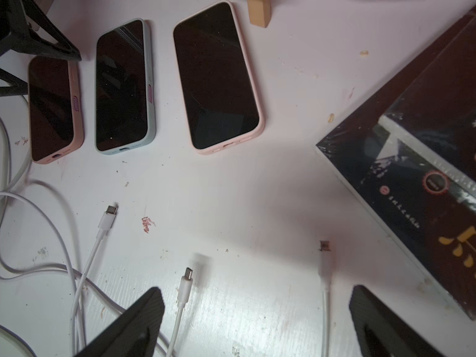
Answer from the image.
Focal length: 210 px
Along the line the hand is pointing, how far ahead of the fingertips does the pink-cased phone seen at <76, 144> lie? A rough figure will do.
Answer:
7 inches
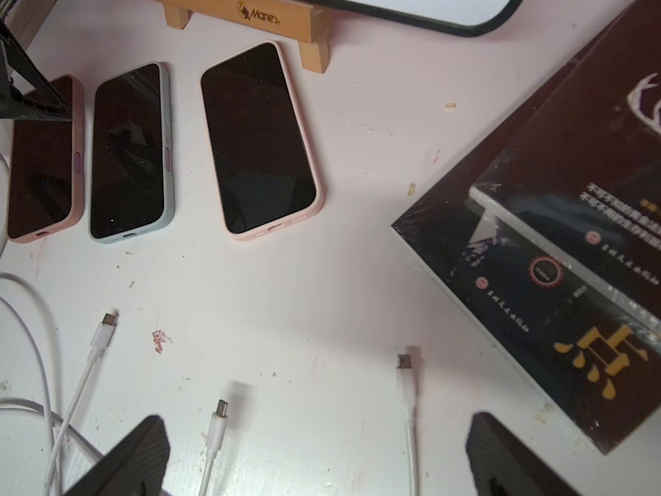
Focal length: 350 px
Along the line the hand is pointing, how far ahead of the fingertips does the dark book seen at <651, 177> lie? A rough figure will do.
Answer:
4 inches
